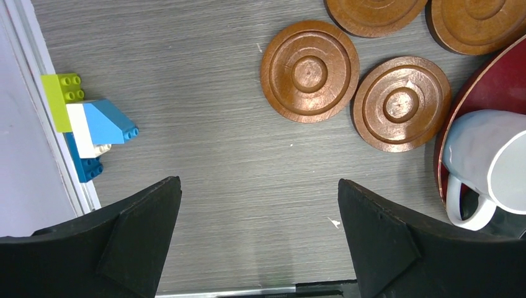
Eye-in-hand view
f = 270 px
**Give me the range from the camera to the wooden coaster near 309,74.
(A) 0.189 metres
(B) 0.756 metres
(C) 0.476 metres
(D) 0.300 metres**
D

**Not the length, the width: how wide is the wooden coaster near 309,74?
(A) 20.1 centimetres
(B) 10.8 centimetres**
B

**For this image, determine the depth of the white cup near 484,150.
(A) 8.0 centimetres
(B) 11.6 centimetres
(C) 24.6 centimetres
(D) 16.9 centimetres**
C

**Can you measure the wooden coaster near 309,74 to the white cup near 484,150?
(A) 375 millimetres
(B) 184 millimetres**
B

